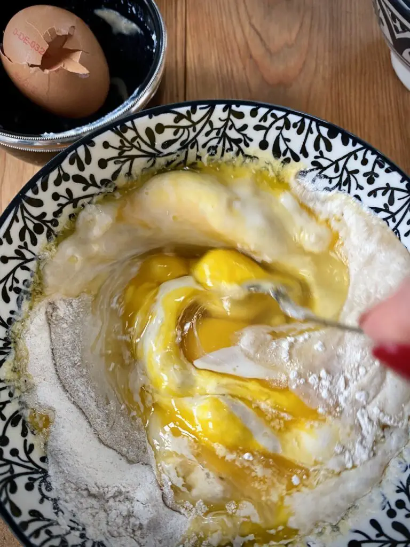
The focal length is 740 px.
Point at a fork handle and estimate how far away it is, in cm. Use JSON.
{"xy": [335, 324], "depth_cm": 34.6}
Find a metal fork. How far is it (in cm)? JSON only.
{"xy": [293, 306], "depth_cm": 35.5}
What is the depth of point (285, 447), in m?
0.344
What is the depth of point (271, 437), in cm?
34.6
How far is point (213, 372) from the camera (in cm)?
36.3
